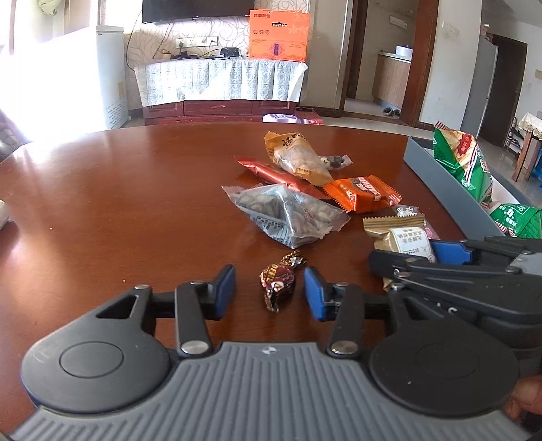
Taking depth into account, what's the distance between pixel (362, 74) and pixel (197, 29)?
2.57 m
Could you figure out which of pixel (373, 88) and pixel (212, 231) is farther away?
Pixel (373, 88)
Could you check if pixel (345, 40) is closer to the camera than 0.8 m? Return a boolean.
False
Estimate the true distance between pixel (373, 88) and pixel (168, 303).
4.06 m
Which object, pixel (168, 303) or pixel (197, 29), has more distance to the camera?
Pixel (197, 29)
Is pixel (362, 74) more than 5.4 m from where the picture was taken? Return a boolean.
False
